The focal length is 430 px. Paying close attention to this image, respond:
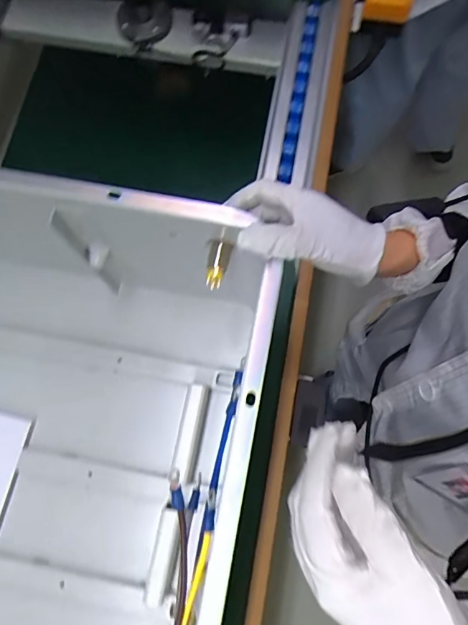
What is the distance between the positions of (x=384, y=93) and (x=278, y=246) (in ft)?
3.332

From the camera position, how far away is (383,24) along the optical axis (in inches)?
28.24

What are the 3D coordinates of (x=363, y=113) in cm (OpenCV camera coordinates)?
(33.8, -51.7, 113.3)

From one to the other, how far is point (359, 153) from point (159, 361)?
1084mm

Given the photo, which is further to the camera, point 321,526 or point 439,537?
point 439,537

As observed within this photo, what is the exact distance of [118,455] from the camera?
1.591ft

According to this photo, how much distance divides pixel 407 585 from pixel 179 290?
389mm

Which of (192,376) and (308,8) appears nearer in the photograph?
(192,376)

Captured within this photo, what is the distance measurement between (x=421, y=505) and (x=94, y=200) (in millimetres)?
412

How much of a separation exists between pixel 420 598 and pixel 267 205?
0.280 m

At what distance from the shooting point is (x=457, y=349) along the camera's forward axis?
329 millimetres

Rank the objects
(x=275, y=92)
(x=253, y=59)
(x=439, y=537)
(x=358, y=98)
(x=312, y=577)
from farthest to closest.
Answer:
1. (x=358, y=98)
2. (x=253, y=59)
3. (x=275, y=92)
4. (x=439, y=537)
5. (x=312, y=577)

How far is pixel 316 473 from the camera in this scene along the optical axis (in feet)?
0.768

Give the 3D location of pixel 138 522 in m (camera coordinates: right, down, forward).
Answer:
(-0.104, 0.229, 0.474)

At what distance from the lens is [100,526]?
0.471 metres

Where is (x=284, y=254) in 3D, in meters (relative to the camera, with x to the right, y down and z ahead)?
(0.037, -0.042, 0.314)

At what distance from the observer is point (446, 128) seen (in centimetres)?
134.8

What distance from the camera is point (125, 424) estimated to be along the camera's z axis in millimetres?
492

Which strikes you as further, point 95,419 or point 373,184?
point 373,184

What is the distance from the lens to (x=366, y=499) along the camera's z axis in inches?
8.58

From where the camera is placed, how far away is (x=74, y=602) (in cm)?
45.1

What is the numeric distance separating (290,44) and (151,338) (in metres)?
0.546

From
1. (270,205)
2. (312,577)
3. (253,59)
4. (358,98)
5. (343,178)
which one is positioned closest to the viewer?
(312,577)
